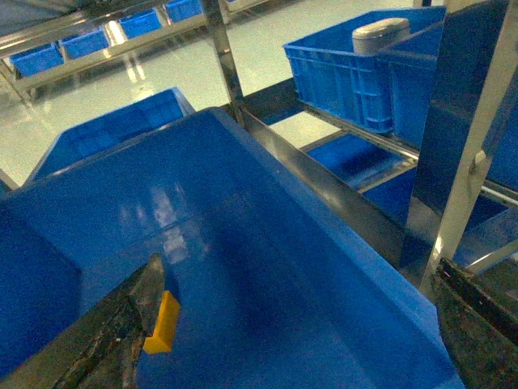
In end-effector coordinates, the vertical delta from the gripper's pointing axis to the yellow block is 27 cm down.
For the fingertips to be even with the yellow block, the arm must advance 17 cm.
From the hand's current position, the yellow block is to the left.
Distance from the fingertips to the deep blue bin near (290, 301): 33 cm.
